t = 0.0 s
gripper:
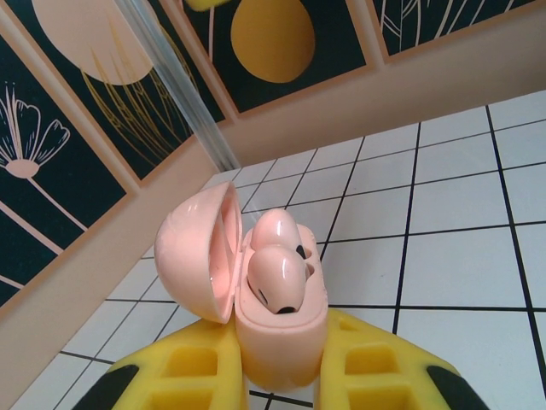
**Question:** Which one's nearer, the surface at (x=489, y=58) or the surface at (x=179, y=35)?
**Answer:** The surface at (x=489, y=58)

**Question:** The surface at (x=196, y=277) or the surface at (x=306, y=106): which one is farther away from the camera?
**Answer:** The surface at (x=306, y=106)

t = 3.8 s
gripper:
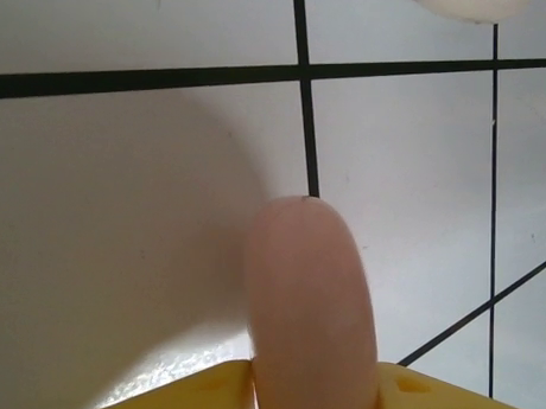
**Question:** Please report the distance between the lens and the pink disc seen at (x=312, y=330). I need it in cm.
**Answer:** 7 centimetres

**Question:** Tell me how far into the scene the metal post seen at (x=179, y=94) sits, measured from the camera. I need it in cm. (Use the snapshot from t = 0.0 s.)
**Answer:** 79 centimetres

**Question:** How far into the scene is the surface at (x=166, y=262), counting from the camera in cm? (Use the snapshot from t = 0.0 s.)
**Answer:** 7 centimetres

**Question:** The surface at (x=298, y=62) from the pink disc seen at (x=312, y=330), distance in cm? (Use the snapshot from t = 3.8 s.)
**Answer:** 7 centimetres

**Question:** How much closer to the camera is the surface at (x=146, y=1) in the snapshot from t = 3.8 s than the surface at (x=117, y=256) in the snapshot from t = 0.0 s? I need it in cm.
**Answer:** 53 centimetres

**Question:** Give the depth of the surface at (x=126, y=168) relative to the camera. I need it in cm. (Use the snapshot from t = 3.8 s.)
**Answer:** 9 centimetres

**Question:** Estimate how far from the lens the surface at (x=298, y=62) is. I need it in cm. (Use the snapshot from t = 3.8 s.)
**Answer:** 12 centimetres

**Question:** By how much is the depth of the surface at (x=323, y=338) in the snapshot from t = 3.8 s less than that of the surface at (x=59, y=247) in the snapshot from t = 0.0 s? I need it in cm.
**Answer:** 48 centimetres

